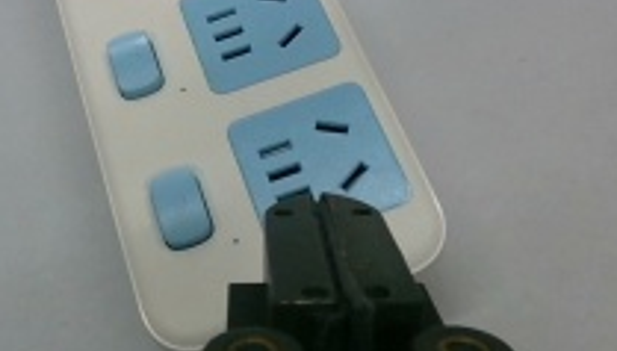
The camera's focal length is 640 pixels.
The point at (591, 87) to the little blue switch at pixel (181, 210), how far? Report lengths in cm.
12.5
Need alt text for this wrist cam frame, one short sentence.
A black gripper reaches over a white and blue power strip on a plain grey surface.
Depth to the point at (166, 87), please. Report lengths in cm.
16.0
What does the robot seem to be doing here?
Reaching toward a power strip, exact goal unclear
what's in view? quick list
power strip with blue switches and sockets, black gripper, grey surface
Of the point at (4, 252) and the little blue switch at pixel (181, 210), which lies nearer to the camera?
little blue switch at pixel (181, 210)
